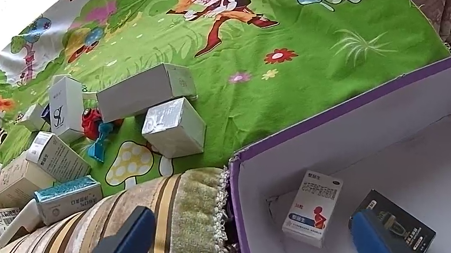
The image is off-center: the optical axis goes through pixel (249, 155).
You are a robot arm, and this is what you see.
quick one: x, y, z of the red toy car from the camera in centimeters? axes x forward, y left, z up. (28.7, 19.8, 1.6)
